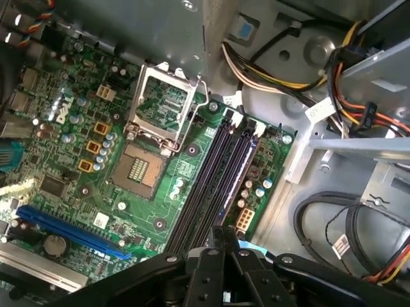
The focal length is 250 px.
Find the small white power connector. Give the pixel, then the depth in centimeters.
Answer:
(243, 220), 22.0 centimeters

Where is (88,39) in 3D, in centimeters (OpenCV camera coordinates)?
(-10.6, -10.6, 22.7)

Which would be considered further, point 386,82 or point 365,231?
point 365,231

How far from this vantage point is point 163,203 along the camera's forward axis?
0.231 meters

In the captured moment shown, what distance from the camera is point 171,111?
22.6cm

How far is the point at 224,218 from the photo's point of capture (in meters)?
0.218

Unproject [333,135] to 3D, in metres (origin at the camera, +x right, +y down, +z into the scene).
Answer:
(0.117, -0.019, 0.230)

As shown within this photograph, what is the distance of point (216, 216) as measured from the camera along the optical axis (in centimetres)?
22.5

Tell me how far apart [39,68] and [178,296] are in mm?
224

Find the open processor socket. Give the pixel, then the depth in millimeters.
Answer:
(139, 170), 229 millimeters

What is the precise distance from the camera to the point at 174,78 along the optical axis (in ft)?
0.659

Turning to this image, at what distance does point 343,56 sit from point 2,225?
31.9 cm

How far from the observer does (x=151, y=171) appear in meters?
0.228

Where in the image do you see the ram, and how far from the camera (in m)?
(238,173), 0.202 m

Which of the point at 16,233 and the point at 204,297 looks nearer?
the point at 204,297

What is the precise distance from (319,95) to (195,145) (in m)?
0.122

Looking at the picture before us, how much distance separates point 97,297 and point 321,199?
209 millimetres

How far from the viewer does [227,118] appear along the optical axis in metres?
0.209

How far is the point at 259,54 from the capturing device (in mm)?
228

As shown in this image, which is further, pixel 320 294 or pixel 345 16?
pixel 345 16
